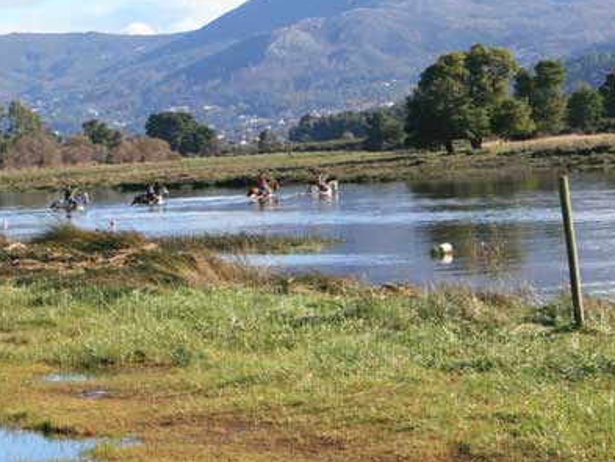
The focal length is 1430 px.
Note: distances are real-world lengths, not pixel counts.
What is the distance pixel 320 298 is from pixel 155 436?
1176 centimetres

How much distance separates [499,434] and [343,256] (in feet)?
110

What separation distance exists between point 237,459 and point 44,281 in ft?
58.9

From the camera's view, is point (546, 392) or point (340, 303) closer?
point (546, 392)

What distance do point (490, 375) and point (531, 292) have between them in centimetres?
955

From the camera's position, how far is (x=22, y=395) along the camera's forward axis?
682 inches

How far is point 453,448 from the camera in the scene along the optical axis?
1312 cm

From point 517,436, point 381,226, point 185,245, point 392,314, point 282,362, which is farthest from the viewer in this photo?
point 381,226

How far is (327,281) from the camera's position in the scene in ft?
103

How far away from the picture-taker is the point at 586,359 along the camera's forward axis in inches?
648

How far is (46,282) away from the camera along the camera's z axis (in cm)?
2991

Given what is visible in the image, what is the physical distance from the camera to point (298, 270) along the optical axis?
134ft

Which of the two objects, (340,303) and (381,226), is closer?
(340,303)

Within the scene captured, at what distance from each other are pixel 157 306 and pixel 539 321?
6.71 meters

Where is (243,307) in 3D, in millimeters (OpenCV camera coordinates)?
(-1070, 1278, 23849)

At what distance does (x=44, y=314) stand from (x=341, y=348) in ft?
25.6

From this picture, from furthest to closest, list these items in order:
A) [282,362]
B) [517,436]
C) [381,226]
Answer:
[381,226] > [282,362] > [517,436]

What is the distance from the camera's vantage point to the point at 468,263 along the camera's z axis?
40.7 m

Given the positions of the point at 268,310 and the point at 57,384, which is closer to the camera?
the point at 57,384

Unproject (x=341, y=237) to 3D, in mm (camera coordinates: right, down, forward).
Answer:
(1320, 239, 54973)

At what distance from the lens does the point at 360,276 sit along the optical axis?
1513 inches

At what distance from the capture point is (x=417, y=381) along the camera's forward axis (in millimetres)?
16594

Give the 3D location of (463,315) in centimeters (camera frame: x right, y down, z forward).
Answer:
(239, 129, 2193)
